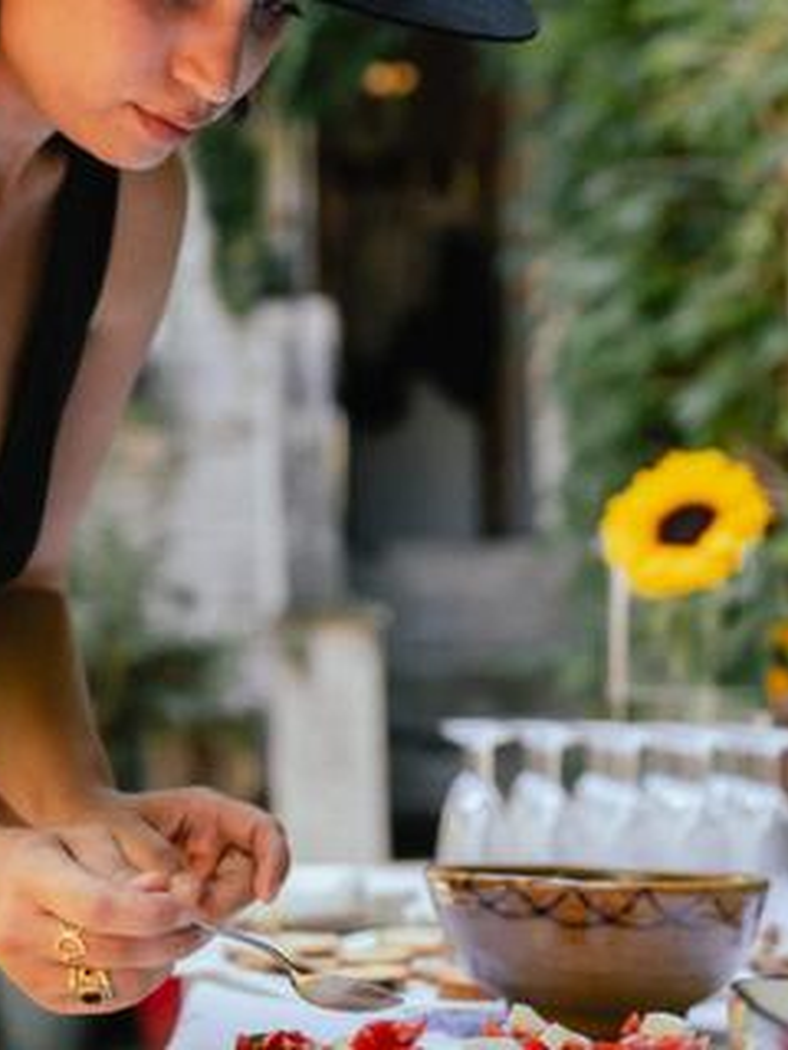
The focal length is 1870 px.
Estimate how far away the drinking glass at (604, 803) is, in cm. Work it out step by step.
Opposite edges: (605, 721), (595, 866)
Physical size parallel to the image plane ~ 13.7 cm
Size in pixels = sqrt((605 - 595)**2 + (866 - 721)**2) = 145 px
Distance from the camera = focal length * physical size / size in pixels = 1870 * 13.7 / 145 = 176.7 cm
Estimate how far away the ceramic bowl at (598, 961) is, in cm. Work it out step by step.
Opposite edges: (428, 889), (765, 906)
Physical size parallel to the image plane ~ 19.7 cm
Size in pixels = sqrt((765 - 428)**2 + (906 - 889)**2) = 337 px
Distance from the camera = focal length * physical size / size in pixels = 1870 * 19.7 / 337 = 109.3 cm
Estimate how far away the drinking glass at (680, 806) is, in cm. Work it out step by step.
Opposite edges: (685, 725), (684, 871)
Physical size parallel to the image plane ~ 13.7 cm
Size in pixels = sqrt((685 - 684)**2 + (871 - 725)**2) = 146 px
Distance from the camera = focal length * physical size / size in pixels = 1870 * 13.7 / 146 = 175.5 cm
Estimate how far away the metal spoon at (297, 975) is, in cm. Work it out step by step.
Opposite edges: (196, 925), (396, 1007)
Physical size parallel to the image plane ~ 12.0 cm
Size in pixels = sqrt((396 - 196)**2 + (1007 - 925)**2) = 216 px
Distance from the camera = focal length * physical size / size in pixels = 1870 * 12.0 / 216 = 103.9 cm
